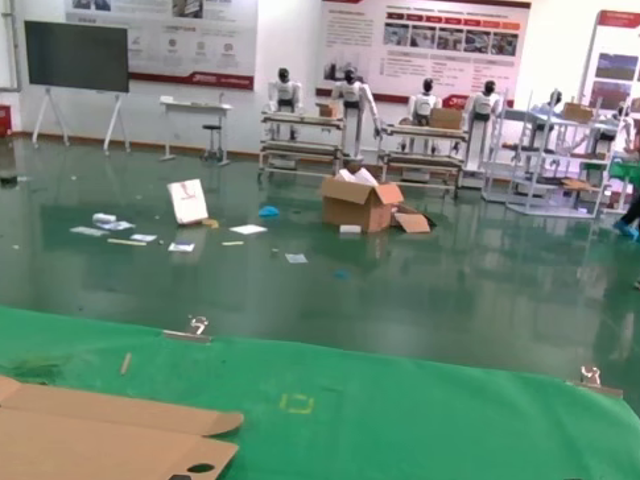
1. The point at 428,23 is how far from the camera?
I'd say 5.13 meters.
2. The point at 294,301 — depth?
Looks like 2.80 meters.
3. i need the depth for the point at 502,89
Somewhere near 5.11 meters.
